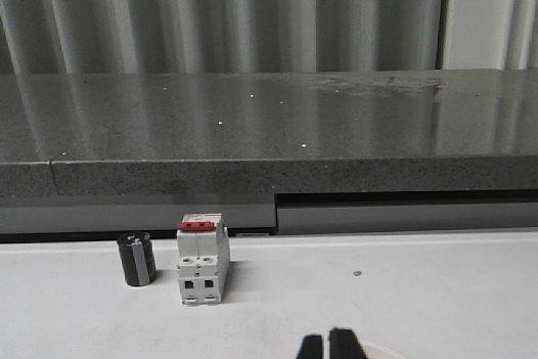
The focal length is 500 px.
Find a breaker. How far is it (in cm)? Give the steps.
Position in the image: (203, 242)
Edges: (203, 214), (203, 303)
Size in pixels = 303 − 214 = 89 px
True size ≈ 8.2 cm
Distance = focal length × true size ÷ size in pixels = 500 × 8.2 ÷ 89 = 46.1 cm
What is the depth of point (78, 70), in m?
1.06
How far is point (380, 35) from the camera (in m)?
1.07
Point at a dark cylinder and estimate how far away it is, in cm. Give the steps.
Position in the image: (135, 244)
Edges: (132, 232), (143, 285)
Size in pixels = √((143 − 132)² + (285 − 232)²) = 54 px
True size ≈ 5.2 cm
Distance = focal length × true size ÷ size in pixels = 500 × 5.2 ÷ 54 = 48.1 cm
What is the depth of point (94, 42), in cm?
105.8
